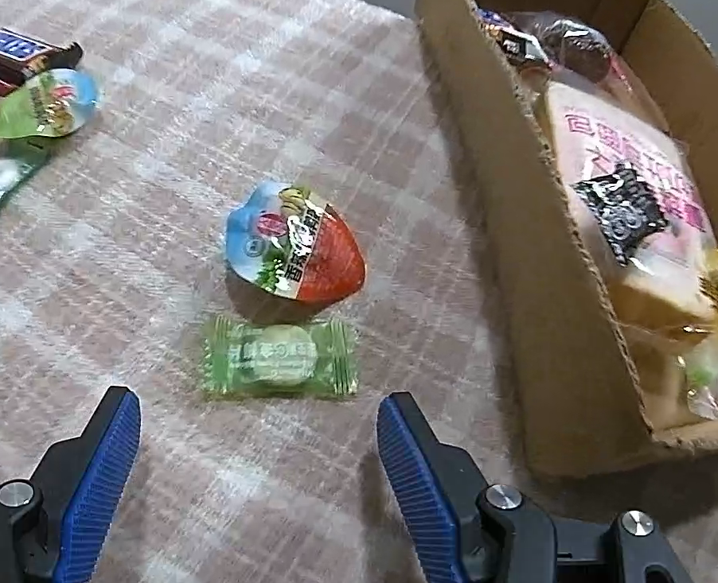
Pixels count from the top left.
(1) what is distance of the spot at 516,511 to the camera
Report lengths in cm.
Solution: Looks like 7.8cm.
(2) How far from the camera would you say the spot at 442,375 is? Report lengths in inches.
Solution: The depth is 6.2in.
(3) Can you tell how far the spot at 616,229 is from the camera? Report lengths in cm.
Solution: Depth: 12.4cm.
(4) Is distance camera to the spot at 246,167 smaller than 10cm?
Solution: no
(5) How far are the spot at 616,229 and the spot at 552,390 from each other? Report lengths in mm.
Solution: 48mm
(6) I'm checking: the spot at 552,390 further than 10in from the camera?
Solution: no
